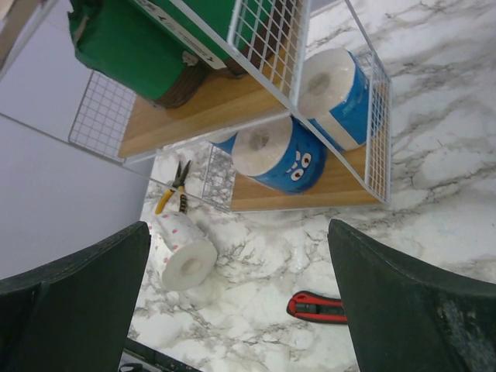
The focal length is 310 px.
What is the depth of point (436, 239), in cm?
36.3
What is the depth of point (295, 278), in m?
0.470
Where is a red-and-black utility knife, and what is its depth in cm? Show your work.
Position in the image: (308, 306)
Edge pixels: (315, 322), (321, 296)
Size in the image = sqrt((321 - 315)**2 + (322 - 296)**2) = 27 px
Real size ~ 3.6 cm
Distance from the camera = focal length * real size / size in the image = 310 * 3.6 / 27 = 41.3 cm
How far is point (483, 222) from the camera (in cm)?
33.8
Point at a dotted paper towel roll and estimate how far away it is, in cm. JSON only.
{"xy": [184, 257], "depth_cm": 53.7}
